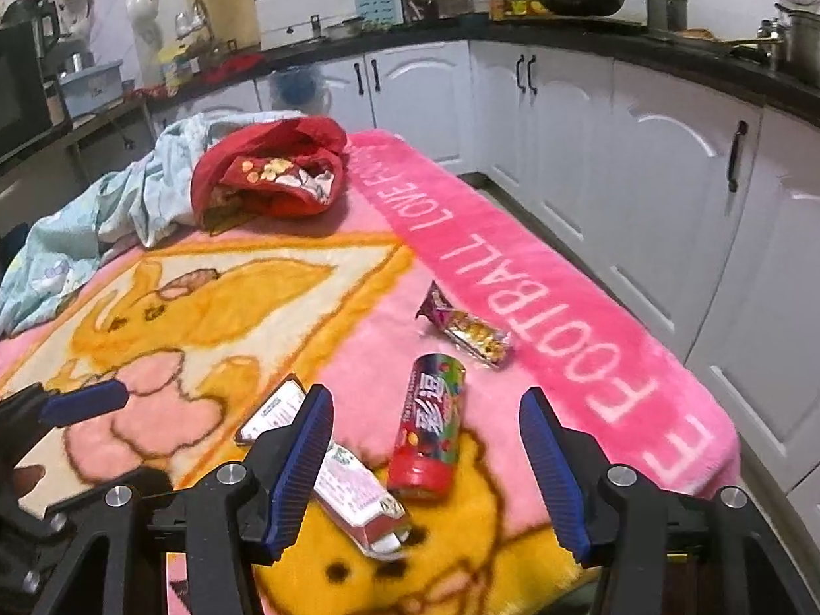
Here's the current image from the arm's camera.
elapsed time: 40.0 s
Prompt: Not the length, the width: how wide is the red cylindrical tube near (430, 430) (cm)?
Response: Roughly 3.4cm.

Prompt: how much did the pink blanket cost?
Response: can't tell from the photo

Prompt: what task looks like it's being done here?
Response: it looks like a gripper is about to pick up one of the small items on the blanket.

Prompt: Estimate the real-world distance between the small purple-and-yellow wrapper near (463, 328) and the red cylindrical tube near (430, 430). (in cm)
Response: They're about 9.8cm apart.

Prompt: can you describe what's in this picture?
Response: a gripper is held over a pink and yellow cartoon blanket with a few small packaged items and a red fabric bag on it, in a room with white cabinets and dark countertops.

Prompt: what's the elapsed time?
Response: the elapsed time is 40.0 s.

